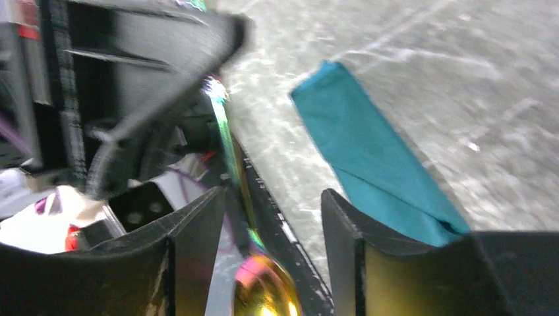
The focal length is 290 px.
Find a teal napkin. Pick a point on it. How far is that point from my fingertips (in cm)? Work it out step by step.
Where the fingertips would meet: at (273, 192), depth ≈ 14.9 cm
Teal napkin: at (393, 191), depth ≈ 31.1 cm
Forward = object depth - fingertip depth = 31.1 - 14.9 = 16.2 cm
Right of the fingertips ≈ 12.4 cm
Down from the fingertips ≈ 1.9 cm
Distance = sqrt(forward^2 + right^2 + down^2) = sqrt(16.2^2 + 12.4^2 + 1.9^2) = 20.5 cm
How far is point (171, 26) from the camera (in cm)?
11.4
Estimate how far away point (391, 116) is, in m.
0.329
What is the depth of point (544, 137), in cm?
25.7
